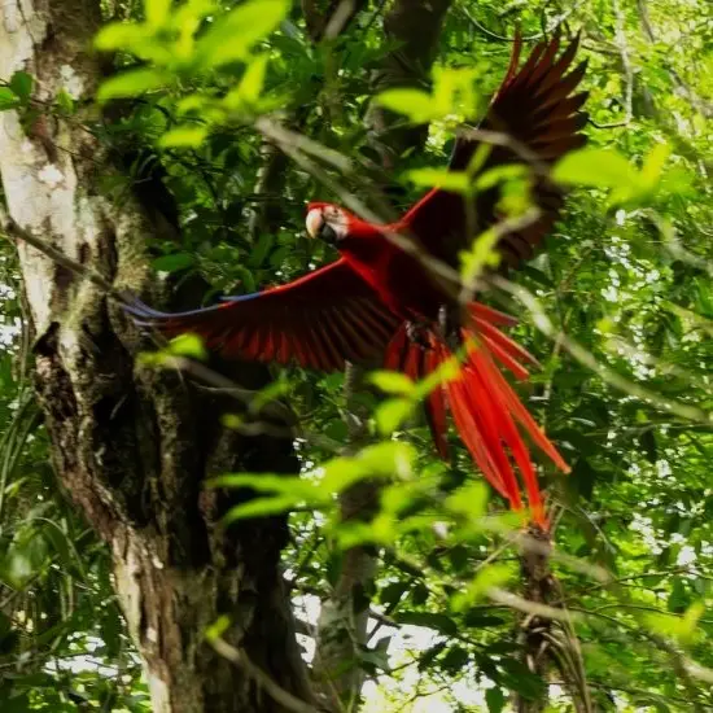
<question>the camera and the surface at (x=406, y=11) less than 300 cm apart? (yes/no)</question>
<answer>no</answer>
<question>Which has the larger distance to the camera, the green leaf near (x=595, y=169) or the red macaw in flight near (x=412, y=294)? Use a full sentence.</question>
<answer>Given the green leaf near (x=595, y=169) and the red macaw in flight near (x=412, y=294), the farther one from the lens is the red macaw in flight.</answer>
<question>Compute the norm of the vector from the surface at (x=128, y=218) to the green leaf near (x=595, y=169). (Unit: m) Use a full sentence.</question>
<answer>Between the surface at (x=128, y=218) and the green leaf near (x=595, y=169), the distance is 1.871 m.</answer>
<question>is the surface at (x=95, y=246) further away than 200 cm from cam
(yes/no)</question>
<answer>yes</answer>
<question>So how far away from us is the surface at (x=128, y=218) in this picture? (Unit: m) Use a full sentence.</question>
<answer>In this image, the depth of the surface at (x=128, y=218) is roughly 3.720 m.</answer>
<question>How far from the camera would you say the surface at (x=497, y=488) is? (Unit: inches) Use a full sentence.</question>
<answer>From the lens, the surface at (x=497, y=488) is about 132.6 in away.</answer>
